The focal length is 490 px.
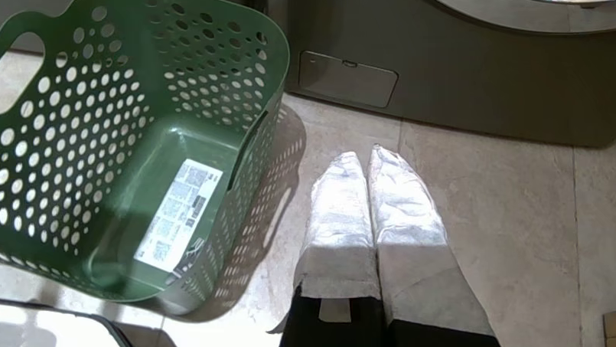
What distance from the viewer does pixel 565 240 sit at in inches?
33.87

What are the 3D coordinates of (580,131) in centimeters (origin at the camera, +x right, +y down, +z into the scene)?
(47.9, -7.5, 85.9)

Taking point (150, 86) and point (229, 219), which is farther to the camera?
point (150, 86)

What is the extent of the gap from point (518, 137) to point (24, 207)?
2.651 ft

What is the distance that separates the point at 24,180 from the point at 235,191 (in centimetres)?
26.9

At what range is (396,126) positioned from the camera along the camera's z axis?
942 mm

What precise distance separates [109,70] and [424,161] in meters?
0.549

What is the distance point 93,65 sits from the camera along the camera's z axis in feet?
2.274

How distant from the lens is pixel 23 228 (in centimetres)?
63.9

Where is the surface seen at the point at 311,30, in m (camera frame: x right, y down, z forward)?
(0.007, -0.219, 0.765)

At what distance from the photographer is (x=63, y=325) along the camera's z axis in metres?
0.529

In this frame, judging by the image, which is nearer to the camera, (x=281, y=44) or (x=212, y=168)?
(x=281, y=44)

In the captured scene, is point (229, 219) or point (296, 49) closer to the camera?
point (229, 219)

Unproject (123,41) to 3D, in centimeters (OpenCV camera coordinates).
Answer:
(-26.1, -18.7, 71.8)

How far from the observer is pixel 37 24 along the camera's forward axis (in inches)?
22.73

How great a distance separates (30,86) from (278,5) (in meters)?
0.350

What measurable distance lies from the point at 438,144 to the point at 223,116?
0.398 metres

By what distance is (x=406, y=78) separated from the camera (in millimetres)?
819

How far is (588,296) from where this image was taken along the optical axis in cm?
82.4

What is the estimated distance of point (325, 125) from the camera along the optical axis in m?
0.931

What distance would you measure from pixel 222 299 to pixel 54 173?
307mm
